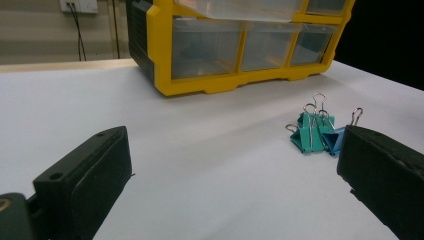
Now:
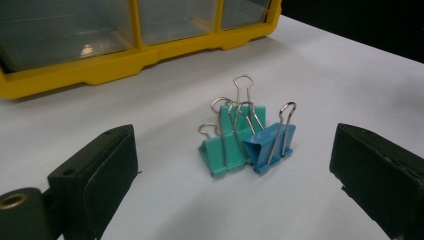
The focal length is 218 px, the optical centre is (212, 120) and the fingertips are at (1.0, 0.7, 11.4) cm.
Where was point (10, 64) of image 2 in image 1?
[172, 74]
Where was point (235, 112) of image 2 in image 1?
[315, 116]
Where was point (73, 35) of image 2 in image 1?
[191, 61]
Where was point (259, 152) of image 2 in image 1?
[336, 139]
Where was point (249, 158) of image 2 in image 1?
[327, 145]
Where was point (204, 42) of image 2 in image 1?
[277, 73]
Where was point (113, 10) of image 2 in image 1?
[218, 46]
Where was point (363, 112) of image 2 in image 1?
[410, 133]
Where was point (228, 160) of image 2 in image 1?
[313, 143]
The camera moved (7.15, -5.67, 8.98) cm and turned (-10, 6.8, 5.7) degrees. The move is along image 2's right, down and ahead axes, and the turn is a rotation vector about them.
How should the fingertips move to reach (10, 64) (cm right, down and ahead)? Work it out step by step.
In image 1: (172, 74)
Lens distortion: small
Without the rotation = (172, 74) rotated by (10, -6.8, -5.7) degrees = (135, 36)
Shift in x = 135 - 10 = 125 px
Pixels from centre = 135 - 212 = -77 px
Depth = (focal length × move right - pixels from centre × move ahead) / shift = (218 × 7.15 - (-77) × 8.98) / 125 = (1558.7 - (-691.46)) / 125 = 2250.16 / 125 = 18.0 cm
Right of the camera = (x - centre x) × depth / focal length = (10 - 212) × 18.0 / 218 = -16.7 cm
Down from the camera = (y - centre y) × depth / focal length = (64 - 120) × 18.0 / 218 = -4.6 cm
Offset = (right, down, depth) - fingertips = (-16.7, -4.6, 18.0) - (1.0, 0.7, 11.4) = (-17.7, -5.3, 6.6) cm
Between the fingers? no
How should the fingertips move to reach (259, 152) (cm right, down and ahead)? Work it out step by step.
In image 1: (336, 139)
Lens distortion: small
Without the rotation = (336, 139) rotated by (10, -6.8, -5.7) degrees = (304, 90)
Shift in y = 90 - 152 = -62 px
Pixels from centre = 90 - 120 = -30 px
Depth = (focal length × move down - pixels from centre × move ahead) / shift = (218 × (-5.67) - (-30) × 8.98) / (-62) = (-1236.06 - (-269.4)) / (-62) = -966.66 / (-62) = 15.6 cm
Right of the camera = (x - centre x) × depth / focal length = (259 - 212) × 15.6 / 218 = 3.4 cm
Down from the camera = (y - centre y) × depth / focal length = (152 - 120) × 15.6 / 218 = 2.3 cm
Offset = (right, down, depth) - fingertips = (3.4, 2.3, 15.6) - (1.0, 0.7, 11.4) = (2.4, 1.6, 4.2) cm
Between the fingers? no
